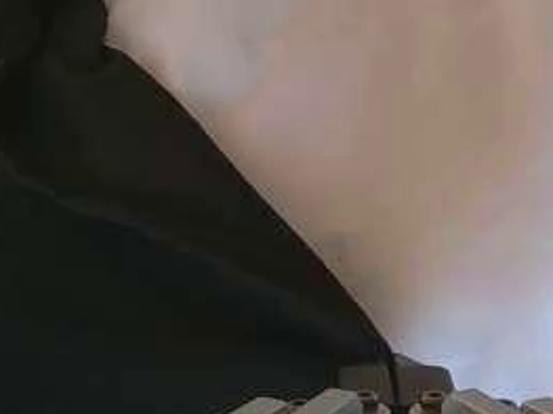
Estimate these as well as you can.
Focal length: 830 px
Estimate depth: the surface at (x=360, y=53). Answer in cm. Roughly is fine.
roughly 32 centimeters
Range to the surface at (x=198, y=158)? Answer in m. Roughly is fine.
roughly 0.31 meters
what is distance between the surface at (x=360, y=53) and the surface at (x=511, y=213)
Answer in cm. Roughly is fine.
roughly 10 centimeters
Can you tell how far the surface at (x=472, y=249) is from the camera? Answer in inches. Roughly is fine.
roughly 10 inches
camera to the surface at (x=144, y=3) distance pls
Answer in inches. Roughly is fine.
roughly 16 inches
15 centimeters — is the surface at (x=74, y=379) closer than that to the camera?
no
